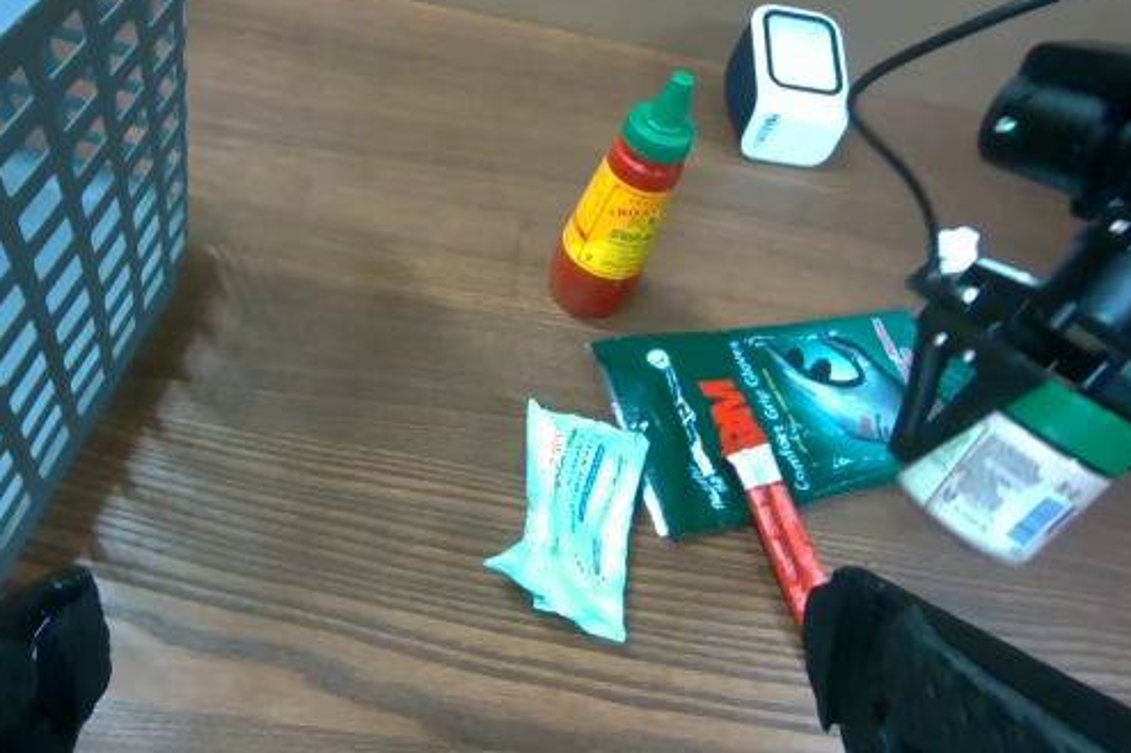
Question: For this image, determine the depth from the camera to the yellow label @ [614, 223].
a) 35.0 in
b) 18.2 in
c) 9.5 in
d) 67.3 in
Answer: b

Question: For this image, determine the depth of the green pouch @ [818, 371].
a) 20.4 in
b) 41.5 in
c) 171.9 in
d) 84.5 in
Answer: a

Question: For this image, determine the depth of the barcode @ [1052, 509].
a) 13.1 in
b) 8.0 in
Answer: a

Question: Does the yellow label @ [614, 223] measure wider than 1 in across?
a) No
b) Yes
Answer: b

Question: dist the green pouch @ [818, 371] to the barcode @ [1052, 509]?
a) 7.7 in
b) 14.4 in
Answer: a

